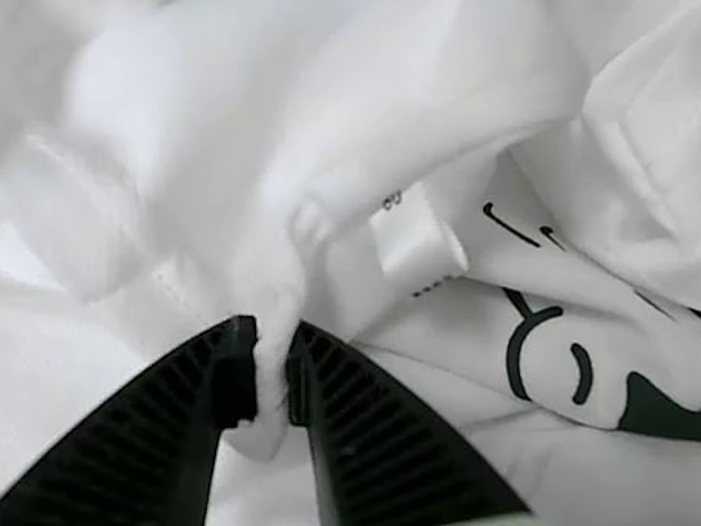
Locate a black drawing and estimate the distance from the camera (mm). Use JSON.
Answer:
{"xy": [677, 417], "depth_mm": 152}

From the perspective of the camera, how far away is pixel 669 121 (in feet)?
0.504

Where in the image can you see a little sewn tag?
(411, 239)

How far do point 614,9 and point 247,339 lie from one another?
0.107m

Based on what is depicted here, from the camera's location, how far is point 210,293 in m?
0.143

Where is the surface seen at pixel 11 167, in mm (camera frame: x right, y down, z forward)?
(-70, -20, 139)

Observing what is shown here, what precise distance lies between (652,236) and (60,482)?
0.123 m

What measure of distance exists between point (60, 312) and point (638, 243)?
12.3 cm

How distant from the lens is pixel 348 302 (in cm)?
14.1

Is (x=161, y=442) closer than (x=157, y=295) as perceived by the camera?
Yes

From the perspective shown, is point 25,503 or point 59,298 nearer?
point 25,503

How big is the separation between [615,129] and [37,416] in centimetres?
13.6

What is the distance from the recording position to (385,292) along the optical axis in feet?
0.465

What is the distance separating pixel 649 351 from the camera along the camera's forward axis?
15.3cm

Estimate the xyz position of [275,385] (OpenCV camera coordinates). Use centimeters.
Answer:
(-1.4, 2.2, 12.7)

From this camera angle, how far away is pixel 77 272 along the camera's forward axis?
138 millimetres

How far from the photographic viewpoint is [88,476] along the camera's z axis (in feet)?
0.298

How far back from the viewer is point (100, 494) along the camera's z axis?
8.8 cm

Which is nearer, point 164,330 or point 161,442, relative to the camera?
point 161,442
